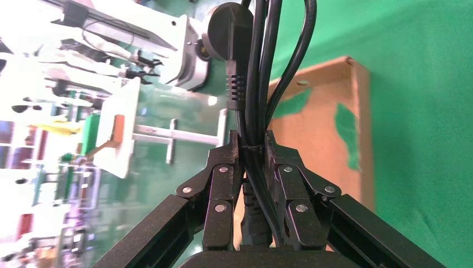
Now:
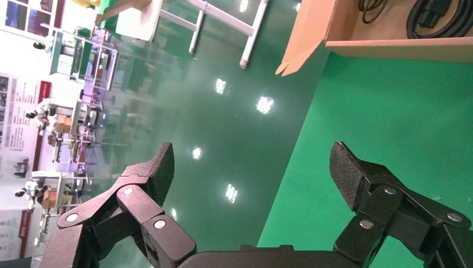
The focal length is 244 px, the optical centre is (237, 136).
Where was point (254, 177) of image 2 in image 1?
out of view
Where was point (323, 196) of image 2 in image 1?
out of view
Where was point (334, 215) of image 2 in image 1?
out of view
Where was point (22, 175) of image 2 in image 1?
out of view
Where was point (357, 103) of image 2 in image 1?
out of view
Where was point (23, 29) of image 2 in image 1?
[6, 168]
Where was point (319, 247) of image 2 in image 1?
out of view
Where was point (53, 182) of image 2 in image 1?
out of view
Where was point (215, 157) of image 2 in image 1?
hidden
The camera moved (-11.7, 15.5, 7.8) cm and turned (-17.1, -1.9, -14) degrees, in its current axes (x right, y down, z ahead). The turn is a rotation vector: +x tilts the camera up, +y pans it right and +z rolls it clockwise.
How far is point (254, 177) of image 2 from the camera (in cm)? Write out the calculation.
In image 1: out of view, so can't triangulate
Depth ≈ 167.1 cm
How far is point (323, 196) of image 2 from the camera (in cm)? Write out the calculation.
In image 1: out of view, so can't triangulate
Depth ≈ 35.0 cm
